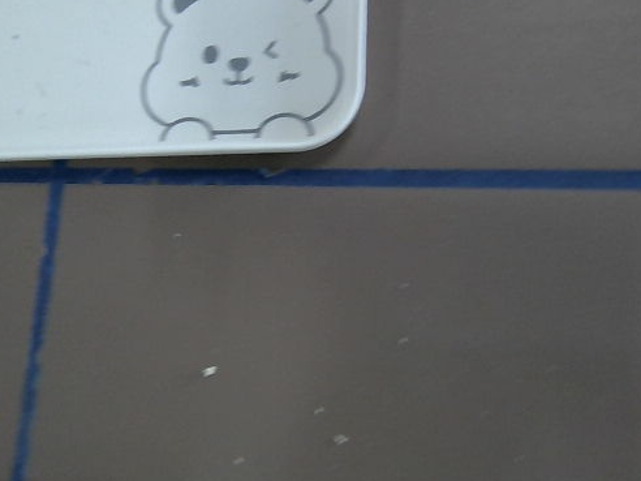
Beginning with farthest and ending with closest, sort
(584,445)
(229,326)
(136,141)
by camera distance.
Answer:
(136,141), (229,326), (584,445)

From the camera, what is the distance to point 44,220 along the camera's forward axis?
1.161 feet

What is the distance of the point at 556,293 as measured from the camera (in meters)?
0.29

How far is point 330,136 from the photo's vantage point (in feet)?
1.04

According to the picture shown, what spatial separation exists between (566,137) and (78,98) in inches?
10.74

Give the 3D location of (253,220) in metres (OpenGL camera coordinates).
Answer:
(-0.036, 0.011, -0.327)

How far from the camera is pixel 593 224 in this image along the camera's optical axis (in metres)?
0.29

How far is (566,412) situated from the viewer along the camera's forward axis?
28.3 centimetres

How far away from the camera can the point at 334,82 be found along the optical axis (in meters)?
0.33

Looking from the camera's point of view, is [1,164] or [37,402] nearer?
[37,402]

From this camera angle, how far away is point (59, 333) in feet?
1.12

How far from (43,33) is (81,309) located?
6.78 inches

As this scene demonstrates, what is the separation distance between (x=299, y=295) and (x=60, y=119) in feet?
0.59

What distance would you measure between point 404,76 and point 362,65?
23mm

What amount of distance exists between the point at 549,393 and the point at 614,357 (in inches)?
1.34

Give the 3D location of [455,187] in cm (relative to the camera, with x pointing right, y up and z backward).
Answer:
(6.9, 2.7, -30.7)

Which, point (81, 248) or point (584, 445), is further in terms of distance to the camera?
point (81, 248)

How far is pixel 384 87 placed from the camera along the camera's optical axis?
0.32 metres

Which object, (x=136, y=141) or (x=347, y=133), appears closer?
(x=347, y=133)

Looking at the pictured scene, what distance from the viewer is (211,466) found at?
12.36 inches

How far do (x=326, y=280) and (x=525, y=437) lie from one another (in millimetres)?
122

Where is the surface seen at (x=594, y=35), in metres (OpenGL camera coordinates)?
(0.137, 0.102, -0.303)

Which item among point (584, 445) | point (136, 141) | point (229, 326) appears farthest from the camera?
point (136, 141)
